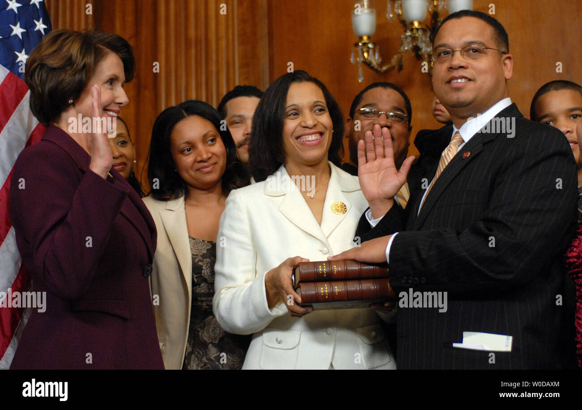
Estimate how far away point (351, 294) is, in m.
2.127
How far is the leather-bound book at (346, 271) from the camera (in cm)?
213.5
